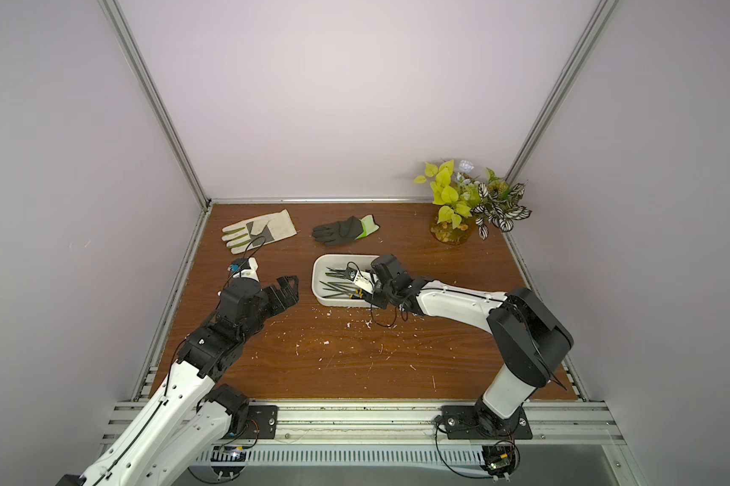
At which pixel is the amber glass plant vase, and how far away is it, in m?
(443, 231), 1.097 m
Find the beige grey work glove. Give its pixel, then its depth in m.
(241, 236), 1.125 m
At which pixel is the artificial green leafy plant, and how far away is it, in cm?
(454, 202), 94.5 cm
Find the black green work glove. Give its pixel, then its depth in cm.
(345, 231), 112.7 cm
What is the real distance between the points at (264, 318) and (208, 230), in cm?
65.4
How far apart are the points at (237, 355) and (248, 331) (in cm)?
4.9
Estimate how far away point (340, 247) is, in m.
1.10
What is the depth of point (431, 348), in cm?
87.3
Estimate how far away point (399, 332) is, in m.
0.90
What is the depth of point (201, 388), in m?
0.48
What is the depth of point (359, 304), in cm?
92.7
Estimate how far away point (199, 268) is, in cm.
106.2
